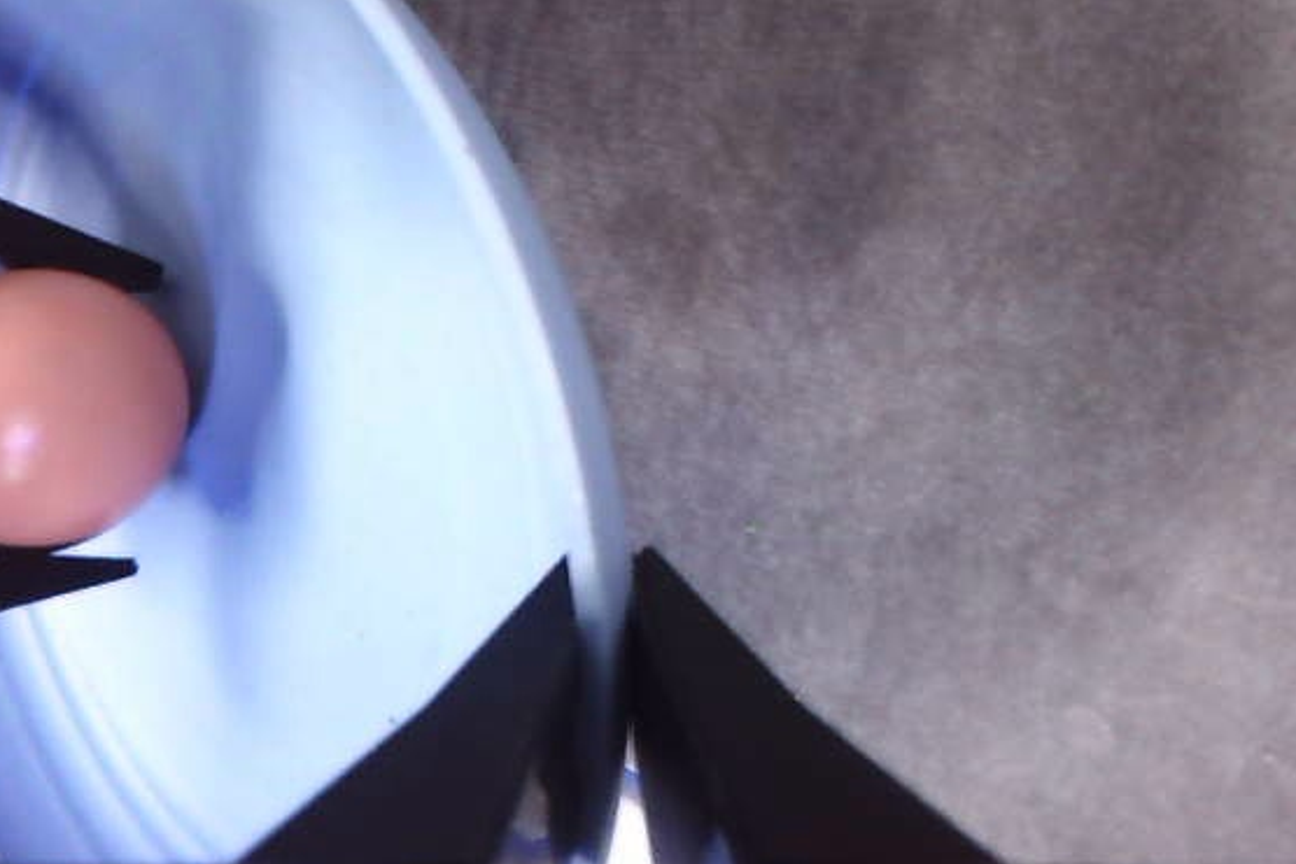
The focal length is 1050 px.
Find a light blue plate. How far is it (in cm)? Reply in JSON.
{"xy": [124, 38], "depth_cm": 17.4}
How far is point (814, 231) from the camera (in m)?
0.222
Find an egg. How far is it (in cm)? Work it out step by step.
Pixel: (31, 394)
Edges: (29, 271), (29, 546)
Size in the image = 546 - 271 = 275 px
True size ≈ 4.3 cm
Distance from the camera = focal length * true size / size in the image = 1050 * 4.3 / 275 = 16.4 cm
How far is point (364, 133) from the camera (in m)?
0.141
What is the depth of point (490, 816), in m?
0.070
